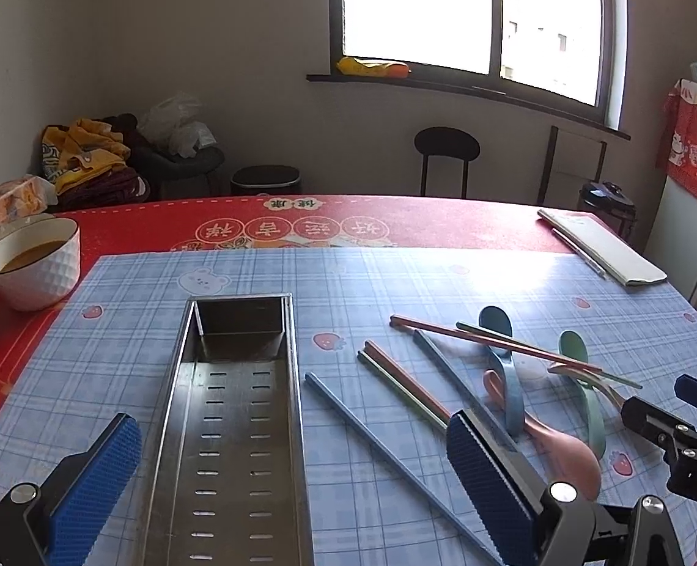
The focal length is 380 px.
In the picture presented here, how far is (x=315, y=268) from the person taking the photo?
0.458m

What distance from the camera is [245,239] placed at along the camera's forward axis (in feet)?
1.690

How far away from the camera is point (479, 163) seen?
1.411 metres

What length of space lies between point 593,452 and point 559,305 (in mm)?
229

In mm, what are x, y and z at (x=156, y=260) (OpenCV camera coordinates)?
(-253, -33, 455)

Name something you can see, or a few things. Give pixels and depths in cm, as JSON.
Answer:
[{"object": "steel tray", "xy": [233, 487], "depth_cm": 21.6}]

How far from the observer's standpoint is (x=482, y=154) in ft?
4.567

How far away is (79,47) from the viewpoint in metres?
0.825

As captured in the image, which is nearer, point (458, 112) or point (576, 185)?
point (458, 112)

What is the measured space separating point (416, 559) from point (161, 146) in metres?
1.142

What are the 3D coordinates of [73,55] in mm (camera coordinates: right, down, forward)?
(-838, -765, 802)

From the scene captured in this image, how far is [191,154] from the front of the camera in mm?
1021

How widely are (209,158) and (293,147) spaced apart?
32.8 cm

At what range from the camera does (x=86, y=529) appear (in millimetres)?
59

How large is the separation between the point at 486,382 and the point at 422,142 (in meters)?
1.157

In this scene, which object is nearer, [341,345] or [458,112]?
[341,345]

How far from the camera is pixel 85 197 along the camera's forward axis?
677 mm

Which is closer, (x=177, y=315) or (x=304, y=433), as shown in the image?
(x=304, y=433)
